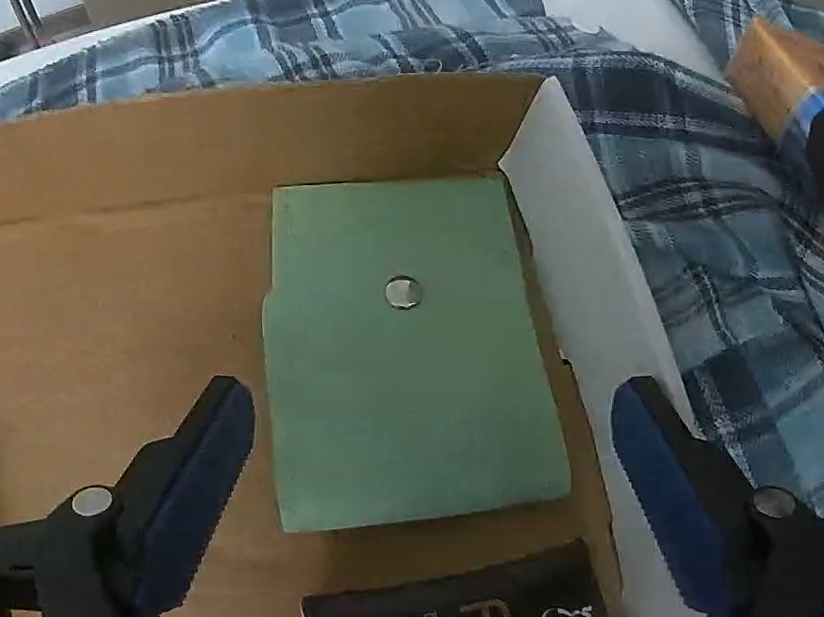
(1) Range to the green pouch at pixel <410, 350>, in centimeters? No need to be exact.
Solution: 14 cm
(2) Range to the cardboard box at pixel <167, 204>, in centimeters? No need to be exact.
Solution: 16 cm
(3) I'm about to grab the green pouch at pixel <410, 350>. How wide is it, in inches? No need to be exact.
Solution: 3 in
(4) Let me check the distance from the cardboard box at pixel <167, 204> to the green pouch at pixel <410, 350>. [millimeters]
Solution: 85 mm
